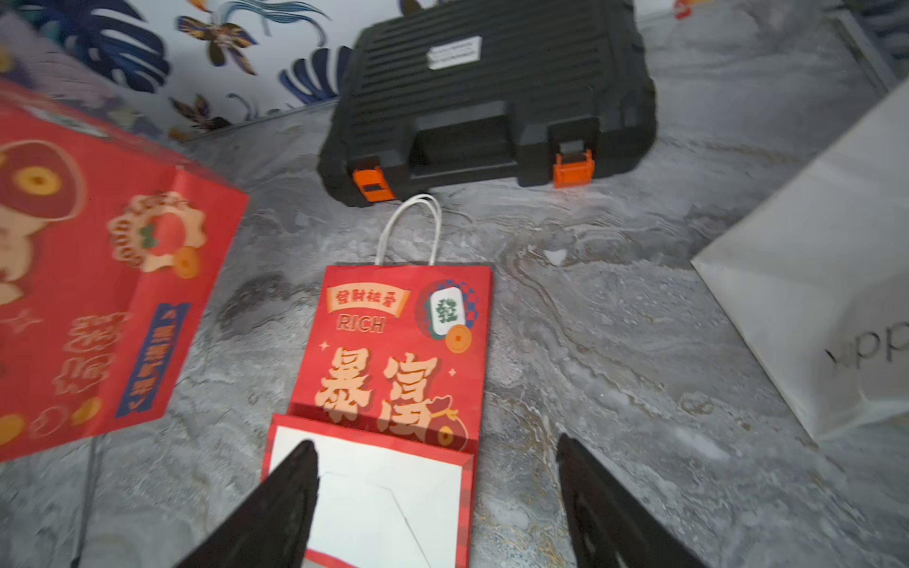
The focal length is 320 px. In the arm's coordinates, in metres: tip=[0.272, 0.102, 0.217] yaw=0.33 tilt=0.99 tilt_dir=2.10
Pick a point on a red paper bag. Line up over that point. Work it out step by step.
Red paper bag: pixel (118, 223)
Going straight down, the gripper lands at: (511, 464)
Offset right in the picture: about -0.224 m
Offset up in the picture: about 0.126 m
Picture right, in the arm's axes = (cos(yaw), sin(yaw)) = (cos(0.33), sin(0.33)) = (0.946, 0.324)
Picture up, in the arm's axes = (-sin(yaw), cos(yaw)) = (-0.324, 0.946)
Move = offset right * picture right + offset up * picture up = -0.224 * (0.946, 0.324) + 0.126 * (-0.324, 0.946) = (-0.253, 0.047) m
New position = tip + move = (0.272, 0.102) + (-0.253, 0.047) = (0.019, 0.149) m
Length of the move = sqrt((-0.253)^2 + 0.047^2) = 0.257 m
Lined up before the move (within 0.02 m)? 0.257 >= 0.02, so no
